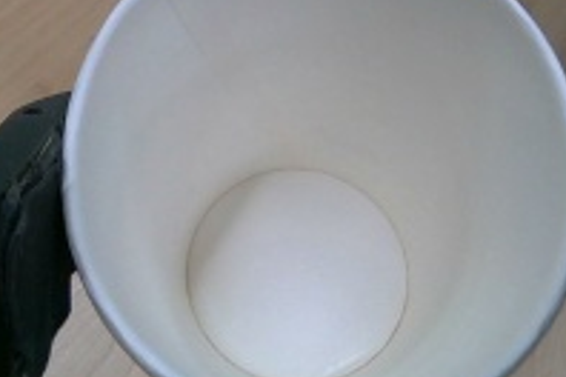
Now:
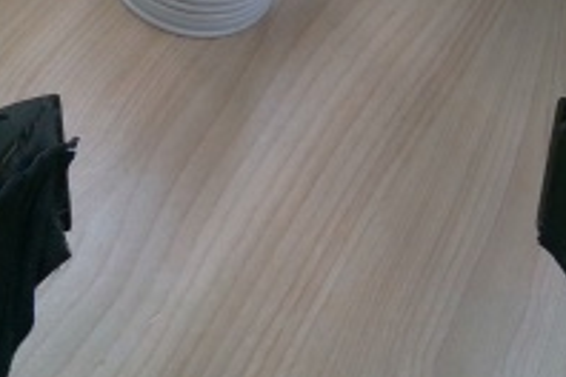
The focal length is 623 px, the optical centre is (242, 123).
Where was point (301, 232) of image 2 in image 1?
hidden
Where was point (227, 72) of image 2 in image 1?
hidden
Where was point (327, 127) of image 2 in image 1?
hidden
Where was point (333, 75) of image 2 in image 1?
hidden
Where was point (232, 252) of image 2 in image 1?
hidden
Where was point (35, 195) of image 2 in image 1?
on the gripper
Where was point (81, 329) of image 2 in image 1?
out of view
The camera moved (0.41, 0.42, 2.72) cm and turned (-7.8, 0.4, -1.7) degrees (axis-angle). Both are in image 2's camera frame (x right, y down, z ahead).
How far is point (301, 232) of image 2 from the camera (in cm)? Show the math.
Match in image 1: hidden, so can't triangulate
Depth: about 21.6 cm
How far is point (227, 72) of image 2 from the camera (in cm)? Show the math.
Match in image 1: hidden, so can't triangulate
Depth: about 24.3 cm
